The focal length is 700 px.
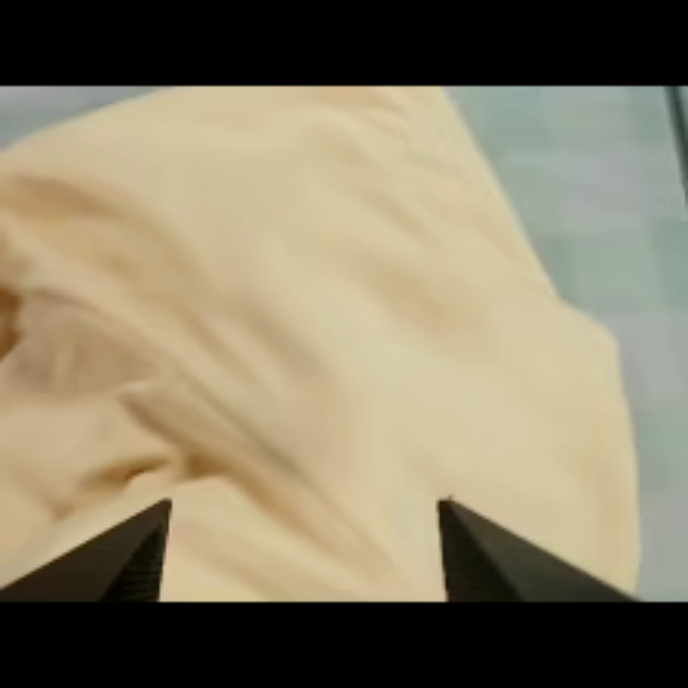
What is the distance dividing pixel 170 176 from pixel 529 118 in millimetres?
174

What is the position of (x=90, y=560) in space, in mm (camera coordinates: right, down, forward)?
(-44, 38, 150)

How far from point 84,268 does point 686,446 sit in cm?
27.5

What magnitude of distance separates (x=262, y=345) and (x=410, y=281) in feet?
0.237

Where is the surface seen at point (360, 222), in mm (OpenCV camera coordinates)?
(27, -70, 309)

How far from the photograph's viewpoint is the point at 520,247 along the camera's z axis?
1.056ft

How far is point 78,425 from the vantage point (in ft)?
0.897

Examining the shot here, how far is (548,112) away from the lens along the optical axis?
0.340 metres

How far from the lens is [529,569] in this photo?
0.146m

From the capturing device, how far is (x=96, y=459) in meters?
0.271

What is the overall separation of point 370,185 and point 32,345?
0.158 m

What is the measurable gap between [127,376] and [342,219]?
0.375 feet

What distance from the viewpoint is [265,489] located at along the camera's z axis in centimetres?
28.1

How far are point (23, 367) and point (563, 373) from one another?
0.229m

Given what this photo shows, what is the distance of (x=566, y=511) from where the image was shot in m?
0.299

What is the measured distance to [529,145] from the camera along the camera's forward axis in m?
0.335

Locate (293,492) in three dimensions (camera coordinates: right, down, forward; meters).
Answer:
(-0.002, 0.044, 0.280)

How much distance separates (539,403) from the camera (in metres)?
0.308
